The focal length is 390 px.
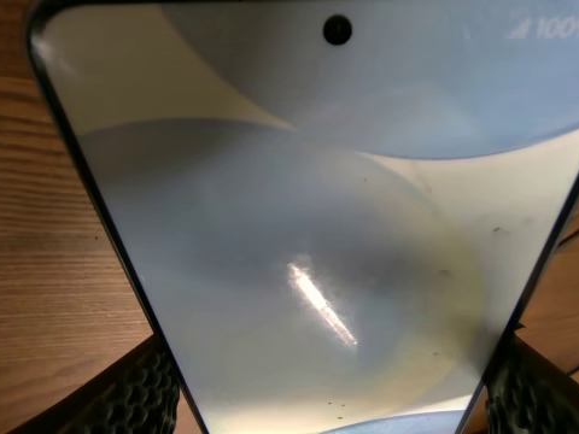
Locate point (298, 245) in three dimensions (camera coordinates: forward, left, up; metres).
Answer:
(0.070, -0.002, -0.005)

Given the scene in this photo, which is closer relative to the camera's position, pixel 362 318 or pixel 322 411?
pixel 362 318

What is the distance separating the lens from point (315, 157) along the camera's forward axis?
0.198 ft

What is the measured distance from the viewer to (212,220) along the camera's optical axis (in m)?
0.067

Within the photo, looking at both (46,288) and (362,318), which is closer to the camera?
(362,318)

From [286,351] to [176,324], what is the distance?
24 millimetres

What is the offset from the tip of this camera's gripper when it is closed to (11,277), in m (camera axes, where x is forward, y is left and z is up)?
(0.109, 0.144, 0.004)

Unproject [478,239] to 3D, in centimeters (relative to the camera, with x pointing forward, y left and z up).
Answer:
(6.8, -3.4, -0.4)

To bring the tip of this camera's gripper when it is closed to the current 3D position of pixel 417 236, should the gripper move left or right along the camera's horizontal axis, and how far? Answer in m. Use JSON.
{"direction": "right", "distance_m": 0.017}

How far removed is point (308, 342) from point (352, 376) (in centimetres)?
1.7

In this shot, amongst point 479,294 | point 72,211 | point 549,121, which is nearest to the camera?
point 549,121

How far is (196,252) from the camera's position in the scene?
7.1 cm

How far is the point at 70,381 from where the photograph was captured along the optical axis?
25.2cm

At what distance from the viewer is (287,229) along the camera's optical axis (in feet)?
0.224

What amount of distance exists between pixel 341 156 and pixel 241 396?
0.228 feet

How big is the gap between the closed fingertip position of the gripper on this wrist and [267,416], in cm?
2.5

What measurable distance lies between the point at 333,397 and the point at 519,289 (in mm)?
52

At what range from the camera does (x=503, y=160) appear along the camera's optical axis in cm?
5.9

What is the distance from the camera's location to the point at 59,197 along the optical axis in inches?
7.36

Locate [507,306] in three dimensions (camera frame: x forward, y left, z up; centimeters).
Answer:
(7.7, -4.4, -1.8)

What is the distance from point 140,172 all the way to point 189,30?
0.023 metres

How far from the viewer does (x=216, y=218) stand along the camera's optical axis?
67mm

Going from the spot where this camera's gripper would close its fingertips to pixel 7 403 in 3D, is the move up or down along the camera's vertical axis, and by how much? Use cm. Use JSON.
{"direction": "down", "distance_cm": 8.0}

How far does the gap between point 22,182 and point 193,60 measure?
164mm

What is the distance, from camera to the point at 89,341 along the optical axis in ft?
0.781

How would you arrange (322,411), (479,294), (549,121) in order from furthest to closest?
(322,411) → (479,294) → (549,121)

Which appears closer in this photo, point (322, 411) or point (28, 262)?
point (322, 411)
